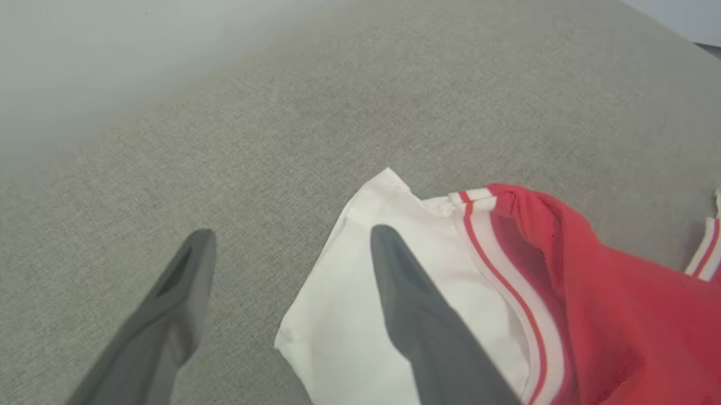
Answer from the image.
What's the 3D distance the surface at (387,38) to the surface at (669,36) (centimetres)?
About 29.0 cm.
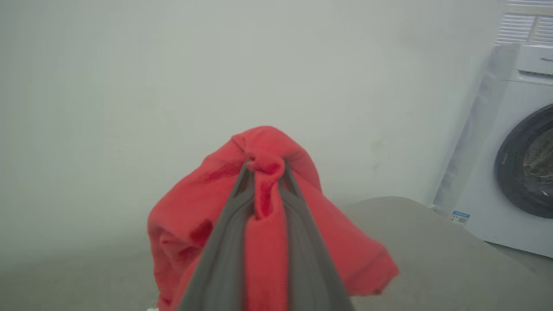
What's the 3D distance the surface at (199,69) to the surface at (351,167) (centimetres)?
About 55.5 cm.
